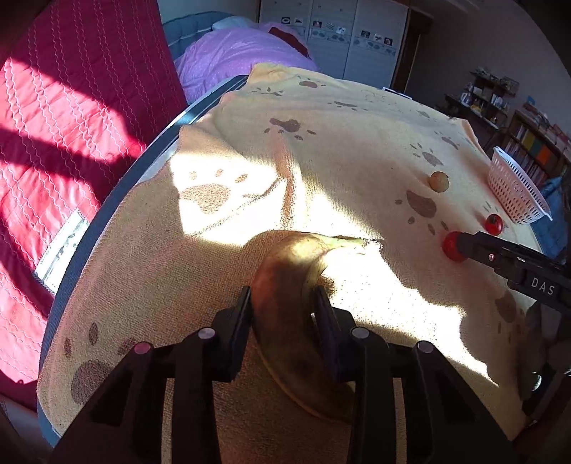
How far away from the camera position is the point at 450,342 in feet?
0.374

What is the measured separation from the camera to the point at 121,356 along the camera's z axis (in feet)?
0.278

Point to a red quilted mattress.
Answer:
(64, 125)

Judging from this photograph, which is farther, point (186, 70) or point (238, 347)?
point (186, 70)

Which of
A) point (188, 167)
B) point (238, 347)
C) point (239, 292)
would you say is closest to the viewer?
point (238, 347)

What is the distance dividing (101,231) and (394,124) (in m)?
0.448

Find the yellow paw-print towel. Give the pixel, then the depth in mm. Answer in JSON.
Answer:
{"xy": [321, 149], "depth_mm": 240}

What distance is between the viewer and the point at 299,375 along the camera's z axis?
0.087 metres

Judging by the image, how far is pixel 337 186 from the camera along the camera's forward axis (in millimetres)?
202

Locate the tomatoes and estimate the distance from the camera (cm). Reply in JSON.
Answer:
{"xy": [452, 246], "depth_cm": 15.4}

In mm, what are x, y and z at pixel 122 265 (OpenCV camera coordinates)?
(-112, 21, 123)

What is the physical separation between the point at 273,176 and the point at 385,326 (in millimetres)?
156

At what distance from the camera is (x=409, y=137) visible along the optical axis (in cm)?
30.3

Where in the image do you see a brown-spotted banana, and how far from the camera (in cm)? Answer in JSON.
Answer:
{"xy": [289, 285], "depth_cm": 10.8}

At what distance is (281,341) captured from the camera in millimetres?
95

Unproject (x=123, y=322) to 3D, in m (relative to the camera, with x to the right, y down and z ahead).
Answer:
(-0.097, 0.053, 0.099)

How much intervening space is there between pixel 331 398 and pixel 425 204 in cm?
21.6

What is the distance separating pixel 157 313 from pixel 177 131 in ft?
0.838

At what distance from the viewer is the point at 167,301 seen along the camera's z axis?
11.5cm

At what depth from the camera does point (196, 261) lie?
0.441 feet
